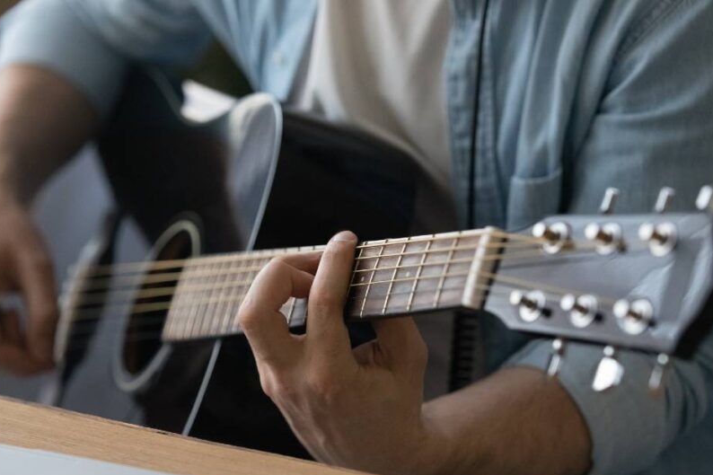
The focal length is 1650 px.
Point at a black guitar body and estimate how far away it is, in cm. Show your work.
Pixel: (218, 215)
Edge pixels: (116, 417), (301, 116)
Span in pixels = √((301 − 116)² + (417 − 116)²) = 353 px
Physical span ≈ 24.7 cm
Depth = focal length × physical span ÷ span in pixels = 1650 × 24.7 ÷ 353 = 115.5 cm
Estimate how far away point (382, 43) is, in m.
1.16
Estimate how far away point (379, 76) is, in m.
1.16
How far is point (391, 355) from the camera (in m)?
0.95
